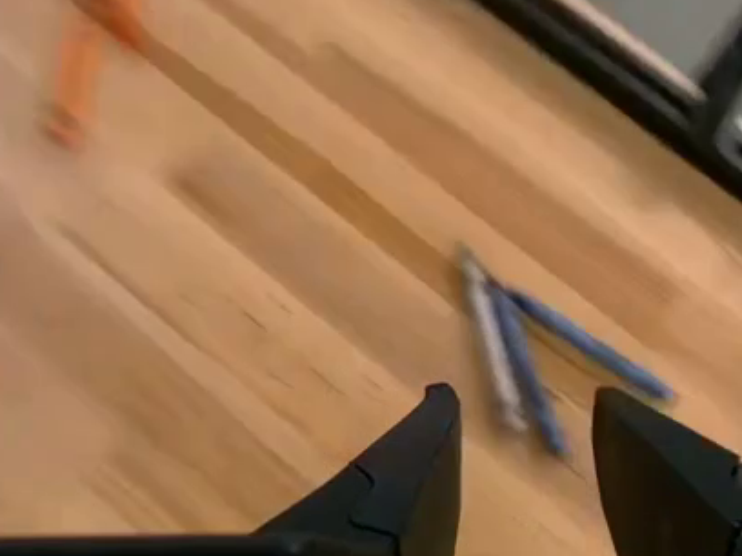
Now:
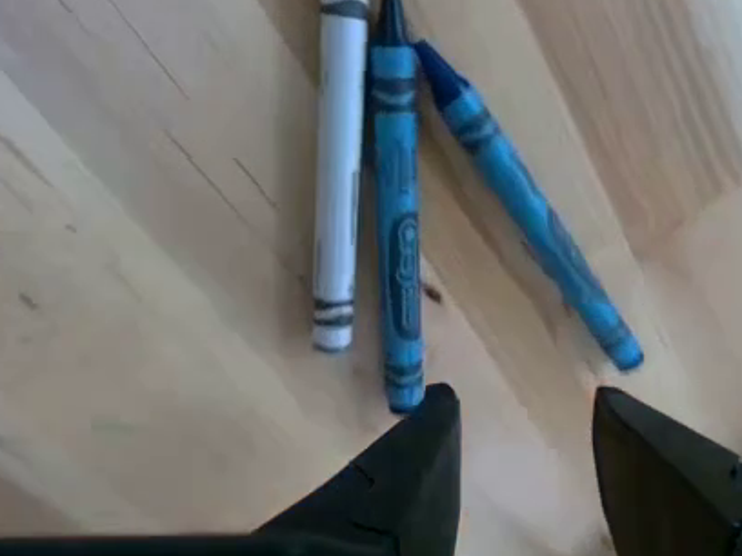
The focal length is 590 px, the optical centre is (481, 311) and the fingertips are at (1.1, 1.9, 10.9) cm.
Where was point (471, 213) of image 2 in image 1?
[554, 350]
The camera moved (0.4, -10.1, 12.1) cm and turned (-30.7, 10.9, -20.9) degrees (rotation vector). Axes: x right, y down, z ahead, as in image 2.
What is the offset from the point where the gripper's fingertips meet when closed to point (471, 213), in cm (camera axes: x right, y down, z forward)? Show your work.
Same point in image 1: (554, 350)
Lens distortion: small
Corrected for the turn = (554, 350) rotated by (30.7, -10.9, 20.9) degrees = (485, 25)
Shift in y = 25 - 213 = -188 px
Pixels from centre = 25 - 311 = -286 px
Depth = (focal length * move down - pixels from centre * move ahead) / shift = (590 * (-10.1) - (-286) * 12.1) / (-188) = (-5959 - (-3460.6)) / (-188) = -2498.4 / (-188) = 13.3 cm
Right of the camera = (x - centre x) * depth / focal length = (471 - 481) * 13.3 / 590 = -0.2 cm
Down from the camera = (y - centre y) * depth / focal length = (213 - 311) * 13.3 / 590 = -2.2 cm
From the fingertips = (right, down, depth) - fingertips = (-0.2, -2.2, 13.3) - (1.1, 1.9, 10.9) = (-1.3, -4.1, 2.4) cm
Between the fingers? no
